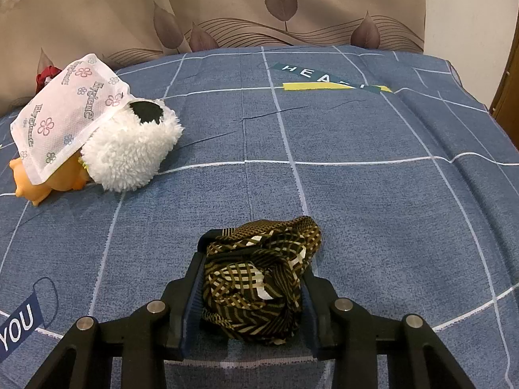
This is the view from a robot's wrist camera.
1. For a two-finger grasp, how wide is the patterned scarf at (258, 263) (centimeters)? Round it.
approximately 4 centimeters
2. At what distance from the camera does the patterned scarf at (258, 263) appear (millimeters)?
approximately 96 millimeters
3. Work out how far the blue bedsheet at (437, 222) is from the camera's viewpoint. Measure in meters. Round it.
approximately 0.13 meters
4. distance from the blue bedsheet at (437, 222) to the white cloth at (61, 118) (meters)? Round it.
approximately 0.27 meters
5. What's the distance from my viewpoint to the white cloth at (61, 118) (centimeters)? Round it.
approximately 13 centimeters
